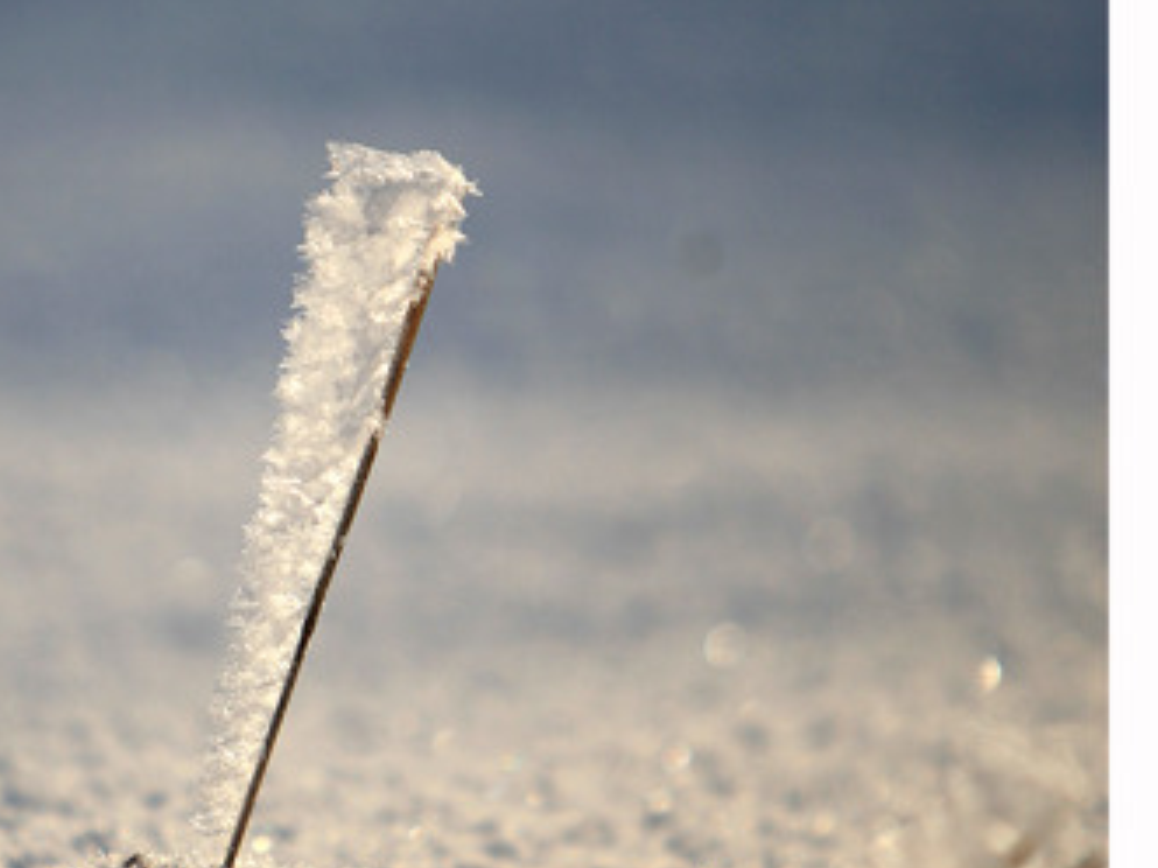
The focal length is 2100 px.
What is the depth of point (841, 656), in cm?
20.3
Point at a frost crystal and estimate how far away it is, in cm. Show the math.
Location: (327, 418)
Edge pixels: (208, 824), (404, 159)
Span in pixels = √((404 - 208)² + (824 - 159)²) = 693 px
True span ≈ 4.8 cm
Distance = focal length × true span / span in pixels = 2100 × 4.8 / 693 = 14.5 cm
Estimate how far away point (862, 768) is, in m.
0.188
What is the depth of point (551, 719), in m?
0.198
